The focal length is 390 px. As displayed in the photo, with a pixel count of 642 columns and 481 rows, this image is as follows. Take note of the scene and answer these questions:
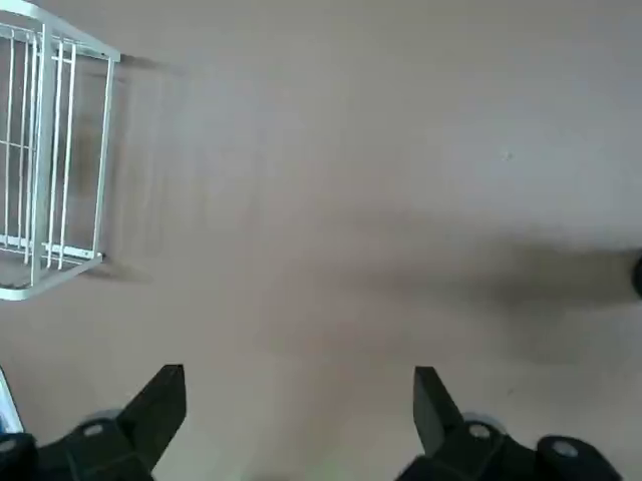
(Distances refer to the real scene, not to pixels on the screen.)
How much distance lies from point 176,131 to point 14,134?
23.6 cm

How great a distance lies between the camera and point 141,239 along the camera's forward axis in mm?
609

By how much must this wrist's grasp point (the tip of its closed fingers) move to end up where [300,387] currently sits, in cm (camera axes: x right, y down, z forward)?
(-3.0, 19.1, 50.8)

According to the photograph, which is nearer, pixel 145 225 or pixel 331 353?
pixel 145 225

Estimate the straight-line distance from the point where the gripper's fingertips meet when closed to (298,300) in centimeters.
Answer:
47.9

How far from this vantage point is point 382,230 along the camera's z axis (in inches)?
24.16

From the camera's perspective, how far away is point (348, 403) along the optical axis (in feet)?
2.206

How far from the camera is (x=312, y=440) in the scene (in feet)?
2.249

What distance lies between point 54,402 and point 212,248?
0.394 m

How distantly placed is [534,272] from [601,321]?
15.2cm

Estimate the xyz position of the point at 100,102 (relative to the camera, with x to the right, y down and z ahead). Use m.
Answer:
(-0.326, -0.211, 0.566)

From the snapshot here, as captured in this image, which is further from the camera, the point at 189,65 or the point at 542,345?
the point at 542,345

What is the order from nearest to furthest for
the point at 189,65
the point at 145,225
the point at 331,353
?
1. the point at 189,65
2. the point at 145,225
3. the point at 331,353

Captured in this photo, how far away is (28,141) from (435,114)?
0.606m

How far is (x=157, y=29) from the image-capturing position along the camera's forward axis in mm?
548

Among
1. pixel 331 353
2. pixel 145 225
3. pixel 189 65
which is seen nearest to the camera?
pixel 189 65

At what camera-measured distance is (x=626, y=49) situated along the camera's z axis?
56.5cm

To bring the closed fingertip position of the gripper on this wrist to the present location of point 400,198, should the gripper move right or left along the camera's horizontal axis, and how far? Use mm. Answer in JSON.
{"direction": "right", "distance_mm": 129}

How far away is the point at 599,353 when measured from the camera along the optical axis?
2.170ft

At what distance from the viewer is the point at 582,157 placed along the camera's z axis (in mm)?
596

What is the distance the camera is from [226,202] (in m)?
0.600

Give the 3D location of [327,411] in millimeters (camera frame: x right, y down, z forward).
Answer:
(8, 288, 675)

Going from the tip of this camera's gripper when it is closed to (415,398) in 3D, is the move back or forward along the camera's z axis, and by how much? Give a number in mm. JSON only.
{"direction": "back", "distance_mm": 22}

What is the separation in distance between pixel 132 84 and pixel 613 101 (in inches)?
28.10

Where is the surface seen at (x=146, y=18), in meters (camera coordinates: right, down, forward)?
(-0.248, -0.322, 0.545)

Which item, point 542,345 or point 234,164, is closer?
point 234,164

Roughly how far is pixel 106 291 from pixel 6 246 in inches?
6.31
